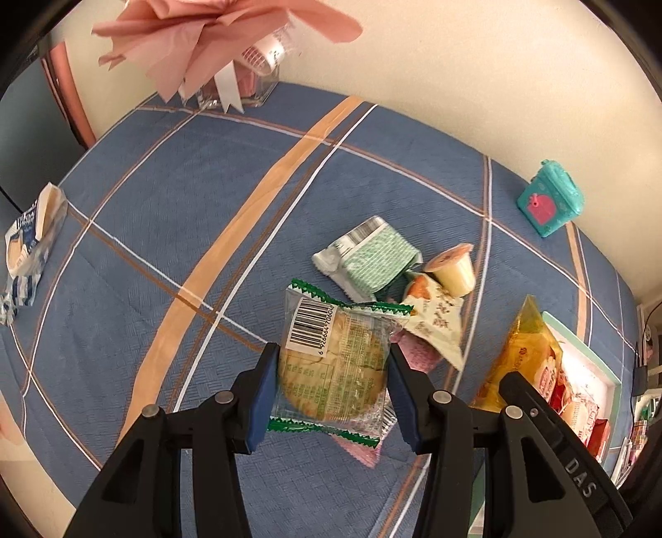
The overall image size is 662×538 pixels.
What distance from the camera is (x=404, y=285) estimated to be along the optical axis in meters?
0.197

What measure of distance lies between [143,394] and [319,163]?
28.0 centimetres

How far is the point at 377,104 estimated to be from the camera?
329 millimetres

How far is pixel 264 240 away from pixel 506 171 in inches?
15.17

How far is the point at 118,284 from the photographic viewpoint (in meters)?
0.181

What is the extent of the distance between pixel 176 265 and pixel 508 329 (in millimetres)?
320

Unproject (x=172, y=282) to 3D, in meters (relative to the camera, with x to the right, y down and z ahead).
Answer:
(-0.135, -0.002, 0.189)

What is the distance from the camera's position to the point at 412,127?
1.018 ft

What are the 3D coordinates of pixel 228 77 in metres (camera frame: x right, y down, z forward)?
(-0.123, -0.252, 0.215)

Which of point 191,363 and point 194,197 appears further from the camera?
point 194,197

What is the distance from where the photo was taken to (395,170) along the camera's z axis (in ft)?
0.869

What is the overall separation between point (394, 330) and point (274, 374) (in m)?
0.059

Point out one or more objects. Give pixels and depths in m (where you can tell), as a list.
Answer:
- matt woven tablecloth (165,231): 0.206 m
- clear biscuit packet (337,364)

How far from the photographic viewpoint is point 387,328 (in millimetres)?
116

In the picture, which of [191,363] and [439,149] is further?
[439,149]

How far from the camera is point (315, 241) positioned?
218mm

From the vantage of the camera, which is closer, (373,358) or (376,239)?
(373,358)

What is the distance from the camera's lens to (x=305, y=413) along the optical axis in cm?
10.1
